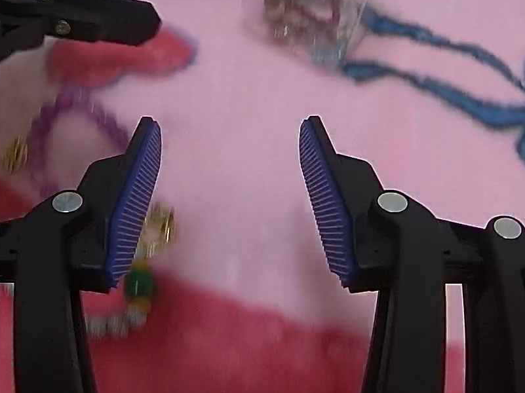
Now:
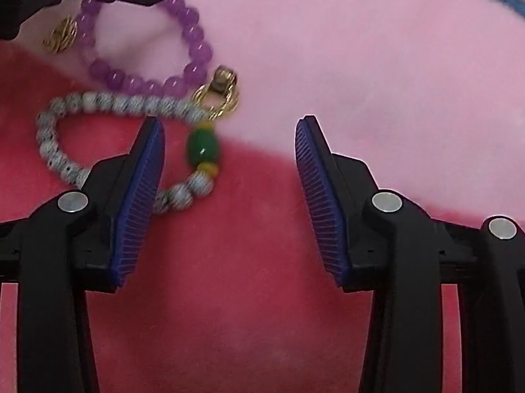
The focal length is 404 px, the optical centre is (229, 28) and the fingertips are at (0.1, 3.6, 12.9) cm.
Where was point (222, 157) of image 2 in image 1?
[156, 294]
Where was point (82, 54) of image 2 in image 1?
[33, 176]
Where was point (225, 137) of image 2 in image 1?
[160, 275]
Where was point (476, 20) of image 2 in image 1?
[430, 135]
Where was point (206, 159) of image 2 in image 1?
[141, 294]
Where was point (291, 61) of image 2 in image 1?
[232, 194]
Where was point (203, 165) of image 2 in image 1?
[138, 299]
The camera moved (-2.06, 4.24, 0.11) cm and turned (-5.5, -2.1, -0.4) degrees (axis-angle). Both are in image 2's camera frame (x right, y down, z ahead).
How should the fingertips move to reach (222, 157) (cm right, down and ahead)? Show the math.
Same point in image 1: (156, 294)
Lens distortion: too large to triangulate
Estimated depth ≈ 14.1 cm
Right of the camera ≈ -0.2 cm
Down from the camera ≈ 4.7 cm
Offset = (right, down, depth) − fingertips = (-0.2, 4.7, 14.1) − (0.1, 3.6, 12.9) = (-0.3, 1.1, 1.2) cm
Between the fingers? maybe
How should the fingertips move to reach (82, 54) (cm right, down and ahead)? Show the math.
Same point in image 1: (33, 176)
Lens distortion: too large to triangulate
Estimated depth ≈ 17.8 cm
Right of the camera ≈ -6.8 cm
Down from the camera ≈ 1.2 cm
Offset = (right, down, depth) − fingertips = (-6.8, 1.2, 17.8) − (0.1, 3.6, 12.9) = (-6.9, -2.4, 4.9) cm
Between the fingers? no
